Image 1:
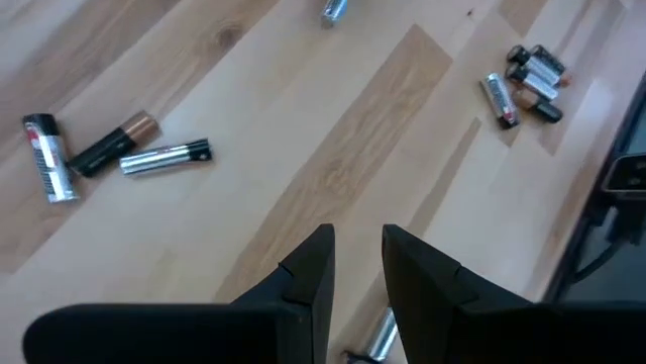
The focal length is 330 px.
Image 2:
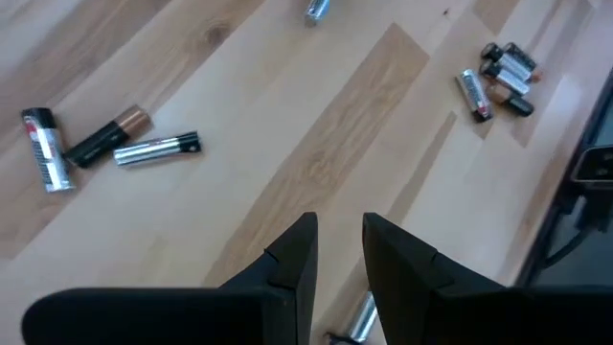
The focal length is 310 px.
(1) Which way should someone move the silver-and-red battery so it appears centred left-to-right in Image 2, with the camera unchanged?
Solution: right
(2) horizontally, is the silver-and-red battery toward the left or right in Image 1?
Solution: left
